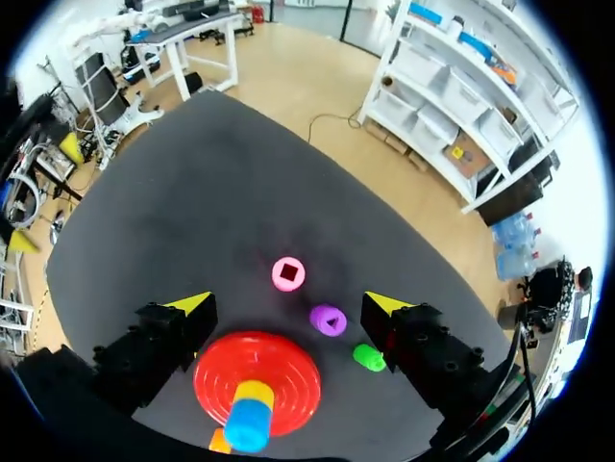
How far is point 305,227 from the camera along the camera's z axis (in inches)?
11.40

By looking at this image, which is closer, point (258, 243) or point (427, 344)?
point (427, 344)

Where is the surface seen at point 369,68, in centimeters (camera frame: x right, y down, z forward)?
(86.1, -182.5, 174.6)

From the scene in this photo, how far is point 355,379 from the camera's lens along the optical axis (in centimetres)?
21.9

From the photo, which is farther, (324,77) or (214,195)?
(324,77)

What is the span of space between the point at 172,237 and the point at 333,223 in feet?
0.801

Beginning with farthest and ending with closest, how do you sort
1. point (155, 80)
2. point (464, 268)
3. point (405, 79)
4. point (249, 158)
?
point (155, 80), point (464, 268), point (405, 79), point (249, 158)

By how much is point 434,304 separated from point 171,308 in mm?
359

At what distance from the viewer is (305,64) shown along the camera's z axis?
1.641m

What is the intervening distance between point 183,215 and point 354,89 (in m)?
1.914

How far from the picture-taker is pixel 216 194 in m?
0.295

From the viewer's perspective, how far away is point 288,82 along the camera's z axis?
58.83 inches

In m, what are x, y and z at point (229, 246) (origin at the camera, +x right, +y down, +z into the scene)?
(-0.092, 0.031, 0.271)

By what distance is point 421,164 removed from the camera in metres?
1.200

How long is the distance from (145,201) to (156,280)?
0.138m

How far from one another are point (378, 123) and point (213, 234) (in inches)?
58.49

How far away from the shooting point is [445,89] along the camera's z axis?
0.713 meters

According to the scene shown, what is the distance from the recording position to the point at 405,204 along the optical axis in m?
1.148

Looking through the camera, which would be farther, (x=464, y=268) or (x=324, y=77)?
(x=324, y=77)

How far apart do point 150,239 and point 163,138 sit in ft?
0.704

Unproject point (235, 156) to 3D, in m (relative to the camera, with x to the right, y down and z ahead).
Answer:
(-0.102, -0.116, 0.321)

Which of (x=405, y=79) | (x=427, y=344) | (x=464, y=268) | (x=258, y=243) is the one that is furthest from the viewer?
(x=464, y=268)

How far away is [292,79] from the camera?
151.6cm
